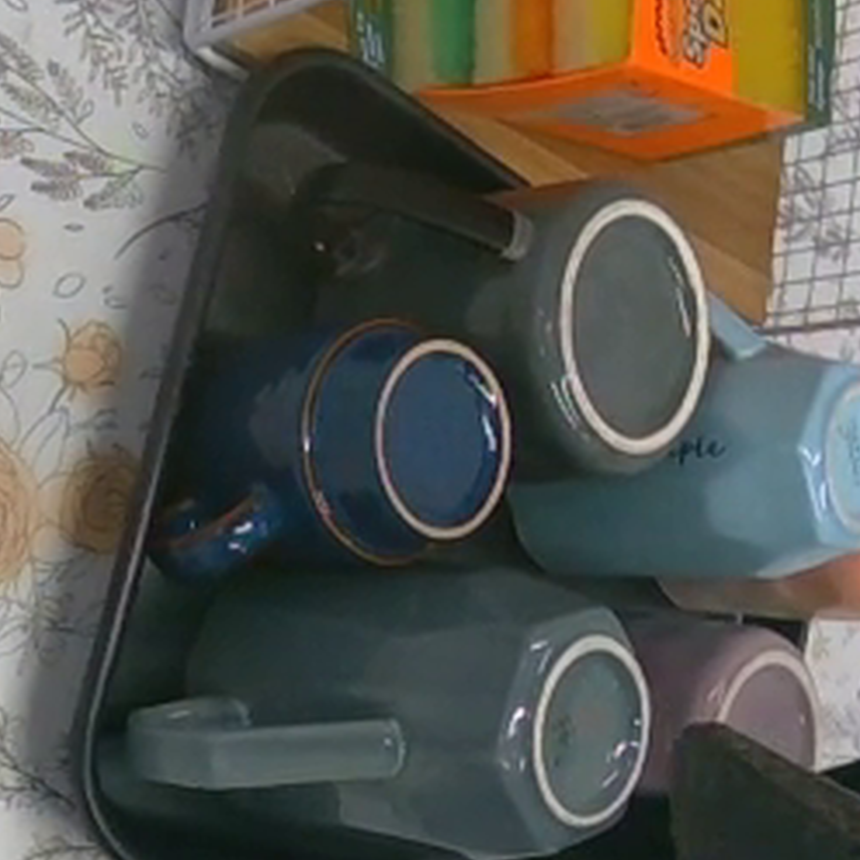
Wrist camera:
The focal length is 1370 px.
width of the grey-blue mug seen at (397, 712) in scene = 6.9 cm
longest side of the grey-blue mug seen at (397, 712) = 12.7 cm
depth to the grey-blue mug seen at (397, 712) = 33.5 cm
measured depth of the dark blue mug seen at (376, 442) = 32.9 cm
